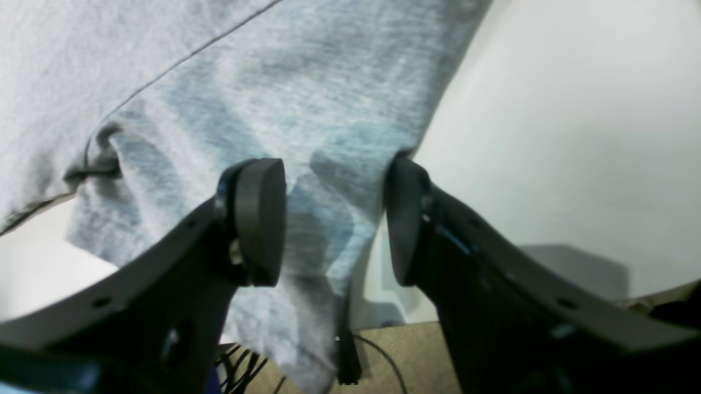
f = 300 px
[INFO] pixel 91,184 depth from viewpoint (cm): 15.7
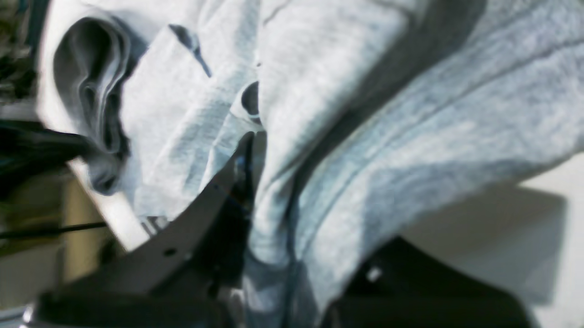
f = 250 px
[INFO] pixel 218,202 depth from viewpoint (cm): 7.6
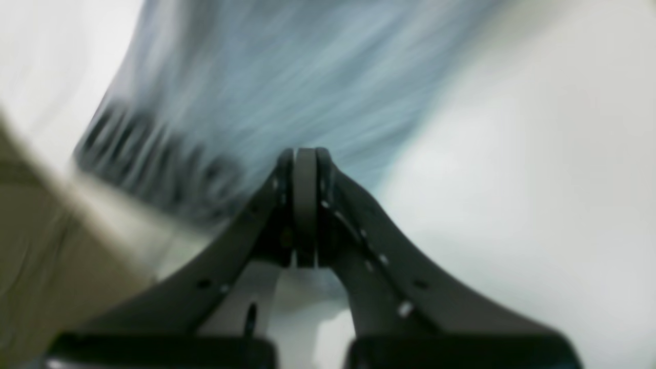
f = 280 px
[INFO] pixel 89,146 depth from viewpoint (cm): 18.0
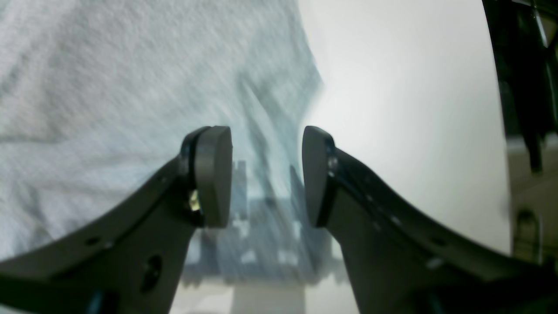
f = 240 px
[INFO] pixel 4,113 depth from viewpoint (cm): 17.9
